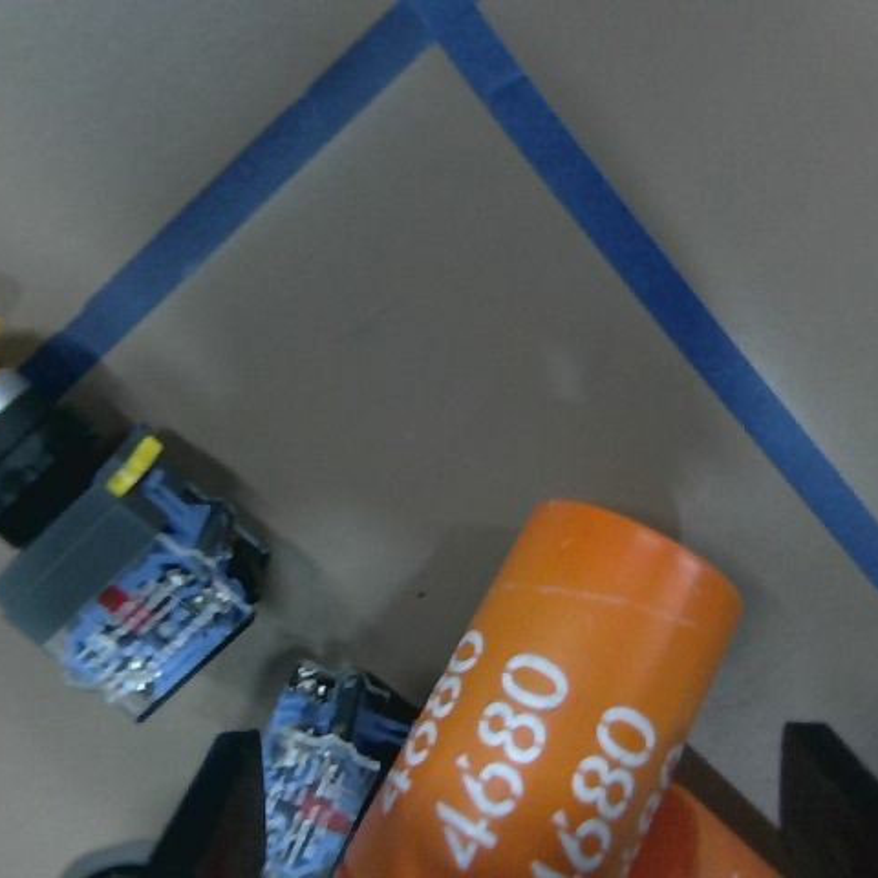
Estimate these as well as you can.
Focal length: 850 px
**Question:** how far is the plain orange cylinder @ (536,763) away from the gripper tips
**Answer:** 0.7 in

